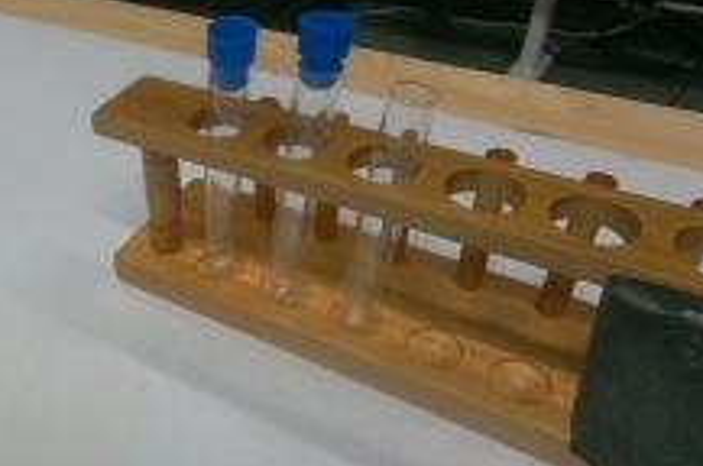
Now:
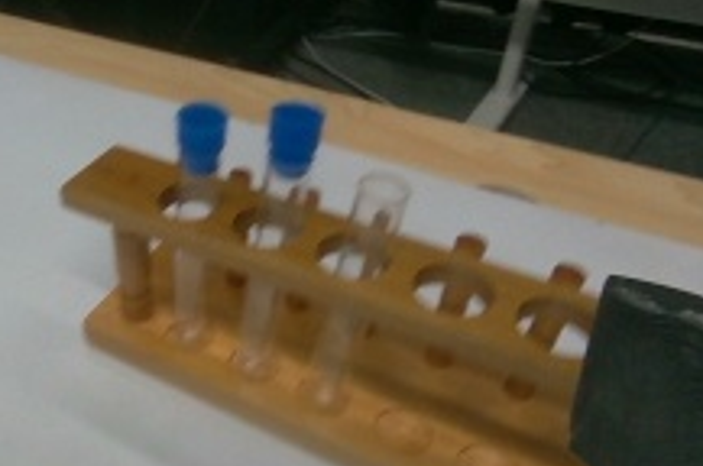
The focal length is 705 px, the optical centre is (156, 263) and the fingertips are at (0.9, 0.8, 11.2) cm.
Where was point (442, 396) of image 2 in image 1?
[473, 315]
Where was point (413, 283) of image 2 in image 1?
[444, 186]
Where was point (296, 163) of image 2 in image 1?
[325, 70]
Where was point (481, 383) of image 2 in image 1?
[512, 303]
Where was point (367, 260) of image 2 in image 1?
[398, 170]
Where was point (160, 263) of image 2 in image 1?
[190, 198]
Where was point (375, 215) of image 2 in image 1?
[403, 131]
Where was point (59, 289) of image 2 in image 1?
[89, 230]
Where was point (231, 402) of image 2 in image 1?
[262, 327]
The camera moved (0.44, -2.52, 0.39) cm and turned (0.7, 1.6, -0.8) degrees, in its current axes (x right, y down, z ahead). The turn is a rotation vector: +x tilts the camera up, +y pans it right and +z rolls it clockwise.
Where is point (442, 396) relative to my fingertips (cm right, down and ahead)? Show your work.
Same point in image 1: (473, 315)
Lens distortion: small
With the camera's turn undone = (473, 315) rotated by (-0.7, -1.6, 0.8) degrees = (449, 327)
Shift in y = 327 - 396 = -69 px
Pixels from centre = 327 - 263 = 64 px
Depth = (focal length * move down - pixels from centre * move ahead) / shift = (705 * (-2.52) - 64 * 0.39) / (-69) = (-1776.6 - 24.96) / (-69) = -1801.56 / (-69) = 26.1 cm
Right of the camera = (x - centre x) * depth / focal length = (442 - 156) * 26.1 / 705 = 10.6 cm
Down from the camera = (y - centre y) * depth / focal length = (396 - 263) * 26.1 / 705 = 4.9 cm
From the fingertips = (right, down, depth) - fingertips = (10.6, 4.9, 26.1) - (0.9, 0.8, 11.2) = (9.7, 4.1, 14.9) cm
Between the fingers? no
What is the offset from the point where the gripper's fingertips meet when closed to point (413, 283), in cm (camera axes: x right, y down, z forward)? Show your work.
Same point in image 1: (444, 186)
Lens distortion: small
With the camera's turn undone = (444, 186) rotated by (-0.7, -1.6, 0.8) degrees = (422, 199)
Shift in y = 199 - 283 = -84 px
Pixels from centre = 199 - 263 = -64 px
Depth = (focal length * move down - pixels from centre * move ahead) / shift = (705 * (-2.52) - (-64) * 0.39) / (-84) = (-1776.6 - (-24.96)) / (-84) = -1751.64 / (-84) = 20.9 cm
Right of the camera = (x - centre x) * depth / focal length = (413 - 156) * 20.9 / 705 = 7.6 cm
Down from the camera = (y - centre y) * depth / focal length = (283 - 263) * 20.9 / 705 = 0.6 cm
From the fingertips = (right, down, depth) - fingertips = (7.6, 0.6, 20.9) - (0.9, 0.8, 11.2) = (6.7, -0.2, 9.7) cm
Between the fingers? no
